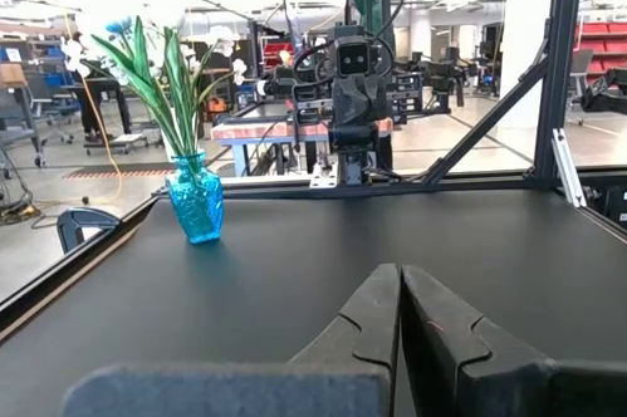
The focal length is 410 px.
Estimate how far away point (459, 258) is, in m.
0.513
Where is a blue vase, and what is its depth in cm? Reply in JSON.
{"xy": [192, 185], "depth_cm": 56.6}
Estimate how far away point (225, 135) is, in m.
1.785
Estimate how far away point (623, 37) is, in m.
4.234
